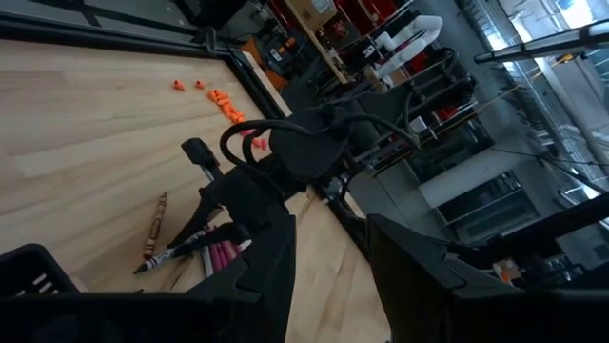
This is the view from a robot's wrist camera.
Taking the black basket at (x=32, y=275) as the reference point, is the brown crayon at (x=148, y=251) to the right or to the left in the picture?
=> Right.
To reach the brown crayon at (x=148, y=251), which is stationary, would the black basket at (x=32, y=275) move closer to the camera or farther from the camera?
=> Farther.
